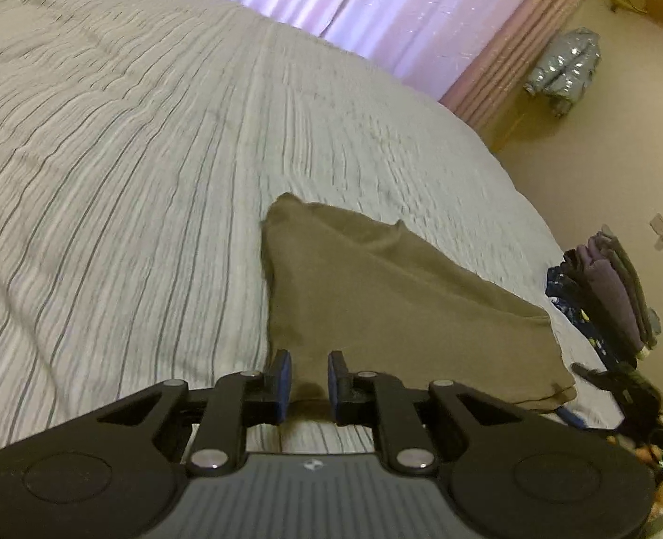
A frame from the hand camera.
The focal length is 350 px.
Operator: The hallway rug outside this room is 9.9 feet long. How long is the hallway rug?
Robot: 9.9 feet
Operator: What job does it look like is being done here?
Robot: It looks like clothes are being folded and stacked on a bed.
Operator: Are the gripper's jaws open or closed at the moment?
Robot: Open
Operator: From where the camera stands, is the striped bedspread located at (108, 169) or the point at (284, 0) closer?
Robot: striped bedspread located at (108, 169)
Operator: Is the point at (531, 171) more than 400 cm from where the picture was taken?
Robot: no
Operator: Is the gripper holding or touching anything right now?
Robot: Nothing that I can see
